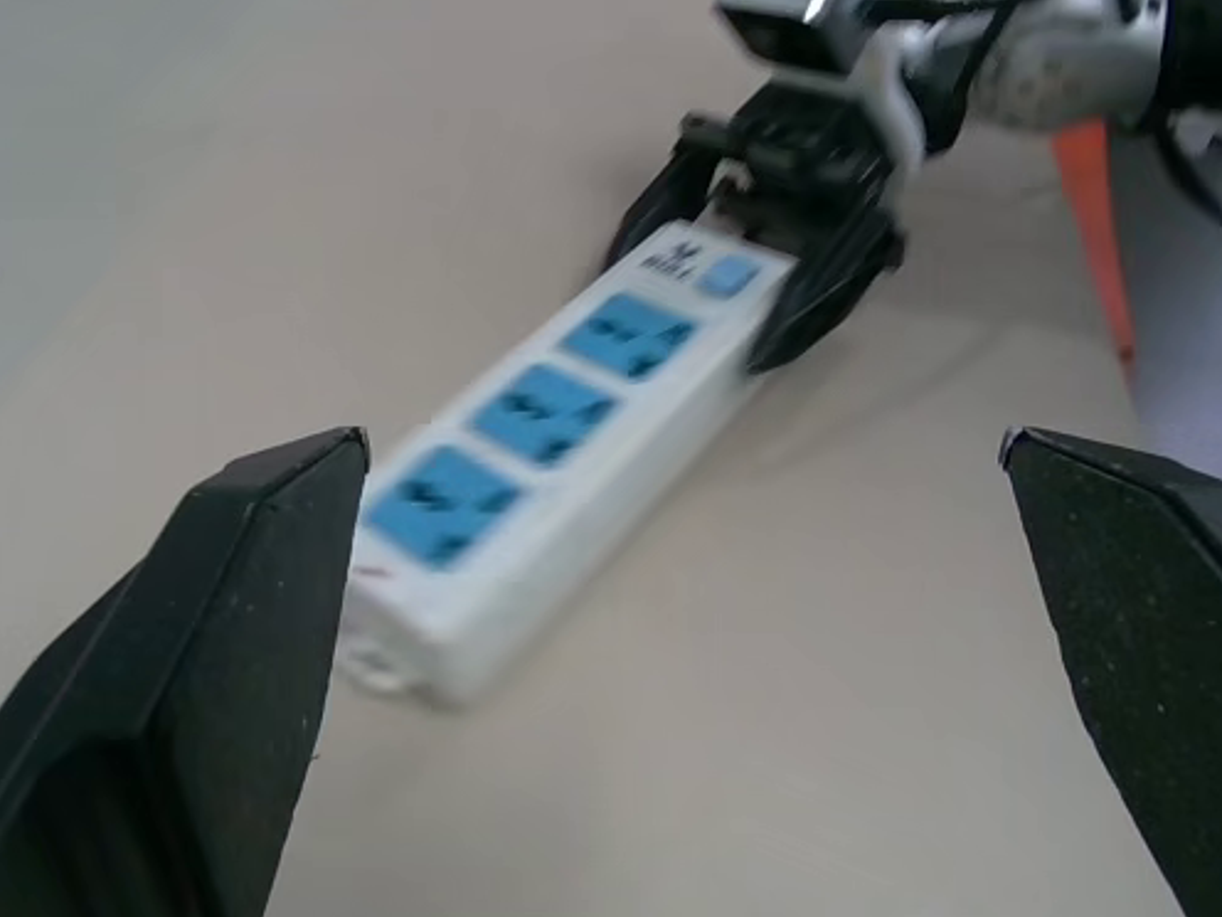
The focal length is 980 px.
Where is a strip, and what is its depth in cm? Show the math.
Position in the image: (553, 454)
Edge pixels: (488, 373), (642, 519)
Size in pixels = √((642 − 488)² + (519 − 373)²) = 212 px
Actual size ≈ 6.4 cm
Distance from the camera = focal length × actual size ÷ size in pixels = 980 × 6.4 ÷ 212 = 29.6 cm
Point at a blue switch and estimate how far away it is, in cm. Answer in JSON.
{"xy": [730, 274], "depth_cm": 32.4}
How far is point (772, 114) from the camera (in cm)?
33.8
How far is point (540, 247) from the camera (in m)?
0.381
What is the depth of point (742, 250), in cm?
33.2
